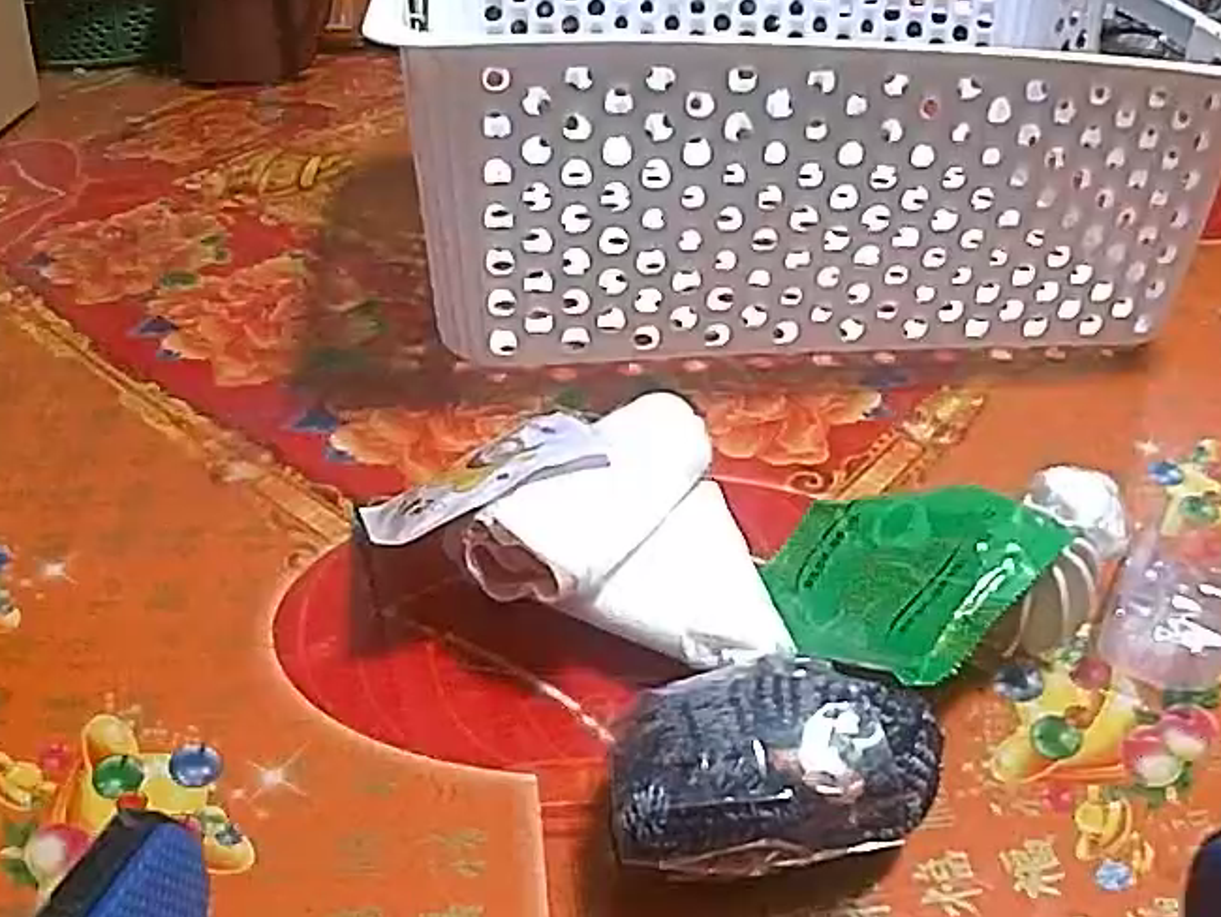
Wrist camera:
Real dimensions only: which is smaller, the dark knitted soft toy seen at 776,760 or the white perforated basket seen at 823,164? dark knitted soft toy
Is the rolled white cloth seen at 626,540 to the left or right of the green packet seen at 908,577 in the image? left
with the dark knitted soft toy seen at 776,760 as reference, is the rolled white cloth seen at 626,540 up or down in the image up
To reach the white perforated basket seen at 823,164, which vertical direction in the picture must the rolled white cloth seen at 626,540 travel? up
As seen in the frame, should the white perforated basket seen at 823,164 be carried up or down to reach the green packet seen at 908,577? down
